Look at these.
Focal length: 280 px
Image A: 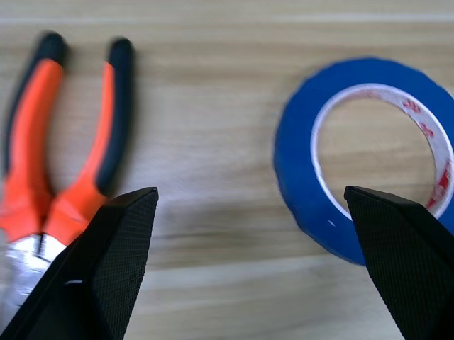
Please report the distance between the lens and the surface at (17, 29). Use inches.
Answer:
6.1
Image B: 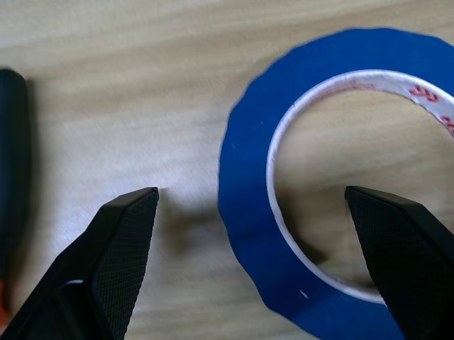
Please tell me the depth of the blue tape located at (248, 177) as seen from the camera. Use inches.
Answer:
4.0
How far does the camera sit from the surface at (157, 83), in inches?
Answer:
4.7
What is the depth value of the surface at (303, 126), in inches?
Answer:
4.5
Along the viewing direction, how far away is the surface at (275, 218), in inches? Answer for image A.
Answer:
6.0
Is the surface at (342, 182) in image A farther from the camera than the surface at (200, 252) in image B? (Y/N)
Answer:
Y
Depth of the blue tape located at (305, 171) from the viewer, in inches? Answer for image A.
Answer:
5.9
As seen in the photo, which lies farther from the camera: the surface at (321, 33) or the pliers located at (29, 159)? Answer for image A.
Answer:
surface at (321, 33)
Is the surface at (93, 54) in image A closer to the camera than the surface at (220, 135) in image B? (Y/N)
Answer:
N
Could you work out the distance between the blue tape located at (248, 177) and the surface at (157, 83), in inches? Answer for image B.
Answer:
2.3
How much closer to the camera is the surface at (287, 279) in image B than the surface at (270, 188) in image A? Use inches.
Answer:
2.4
